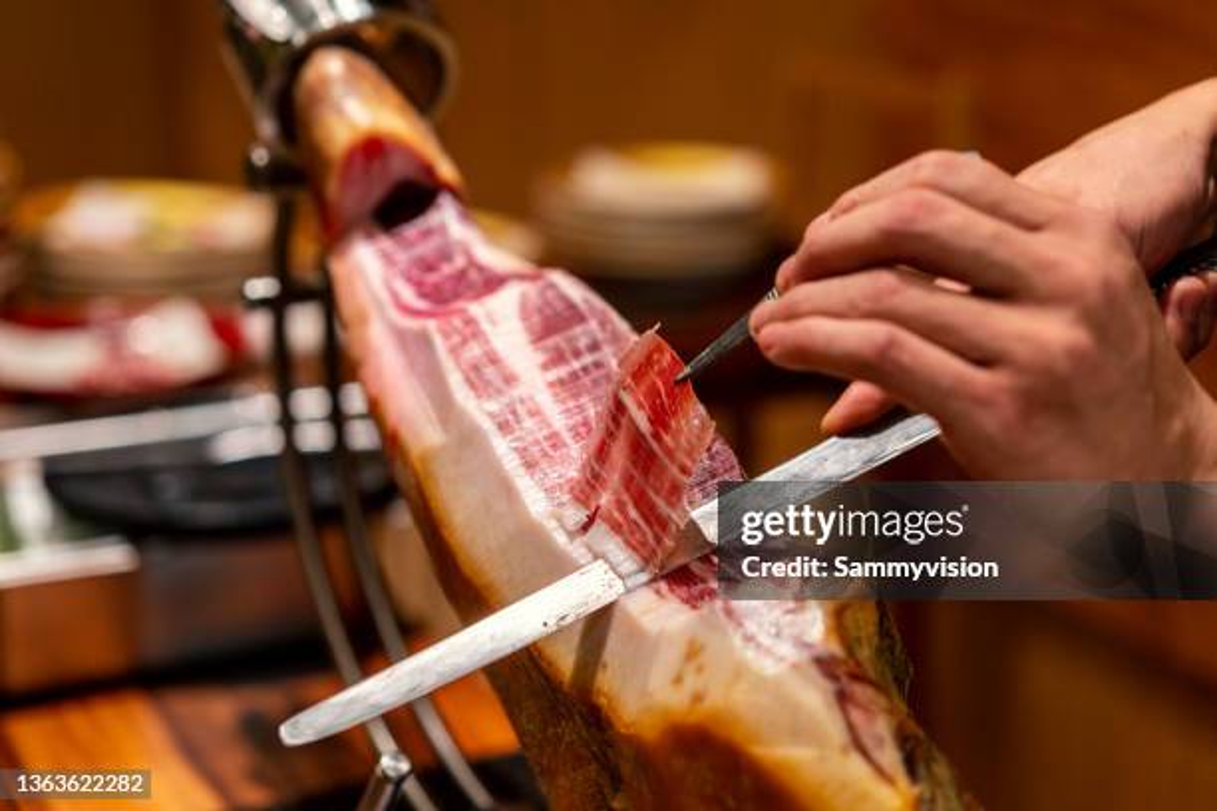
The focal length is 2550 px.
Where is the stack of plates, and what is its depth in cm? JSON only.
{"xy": [146, 237], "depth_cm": 210.5}
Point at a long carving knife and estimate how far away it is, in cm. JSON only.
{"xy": [589, 587], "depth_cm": 88.4}
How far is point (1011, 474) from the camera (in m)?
0.800
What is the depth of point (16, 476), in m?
1.626
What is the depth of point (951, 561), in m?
0.837
